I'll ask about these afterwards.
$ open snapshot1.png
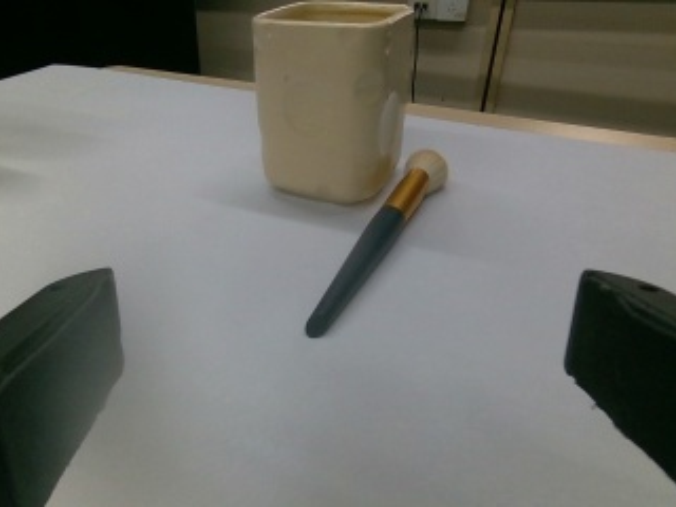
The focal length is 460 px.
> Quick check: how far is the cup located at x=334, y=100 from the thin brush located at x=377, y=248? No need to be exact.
Around 9 centimeters.
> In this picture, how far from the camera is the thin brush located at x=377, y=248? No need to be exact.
Around 25 centimeters.
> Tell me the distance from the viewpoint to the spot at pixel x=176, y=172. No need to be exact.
Around 34 centimeters.
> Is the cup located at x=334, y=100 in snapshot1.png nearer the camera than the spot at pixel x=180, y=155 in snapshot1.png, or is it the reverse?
The cup located at x=334, y=100 in snapshot1.png.
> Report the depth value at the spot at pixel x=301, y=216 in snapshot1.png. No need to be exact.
Around 29 centimeters.
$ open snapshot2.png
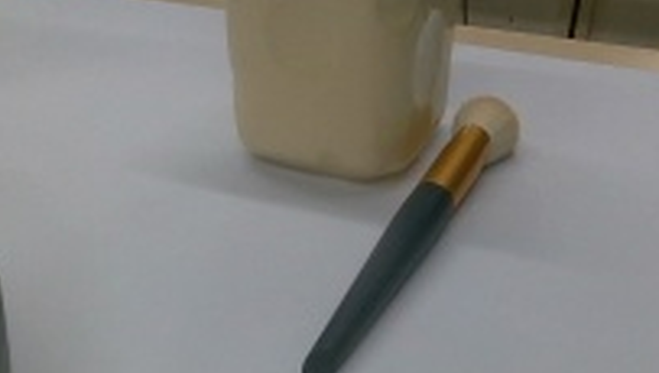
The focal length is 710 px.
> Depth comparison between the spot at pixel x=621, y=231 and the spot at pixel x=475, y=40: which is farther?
The spot at pixel x=475, y=40.
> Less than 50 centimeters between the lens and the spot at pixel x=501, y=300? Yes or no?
Yes.
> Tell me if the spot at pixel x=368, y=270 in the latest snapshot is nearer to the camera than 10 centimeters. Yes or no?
No.
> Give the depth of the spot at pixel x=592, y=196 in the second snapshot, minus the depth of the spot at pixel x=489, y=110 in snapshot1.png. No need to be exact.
-118 centimeters.
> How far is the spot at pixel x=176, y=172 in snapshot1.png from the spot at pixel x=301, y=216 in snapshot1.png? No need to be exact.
Around 12 centimeters.
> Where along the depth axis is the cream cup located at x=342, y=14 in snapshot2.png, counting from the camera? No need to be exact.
Around 26 centimeters.
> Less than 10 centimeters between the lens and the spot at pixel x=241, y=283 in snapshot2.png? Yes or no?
No.
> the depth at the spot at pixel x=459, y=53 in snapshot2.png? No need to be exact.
Around 44 centimeters.
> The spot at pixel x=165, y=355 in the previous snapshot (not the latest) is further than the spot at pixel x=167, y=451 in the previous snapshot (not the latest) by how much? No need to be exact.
Around 4 centimeters.
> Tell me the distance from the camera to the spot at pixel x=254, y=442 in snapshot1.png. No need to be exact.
Around 16 centimeters.
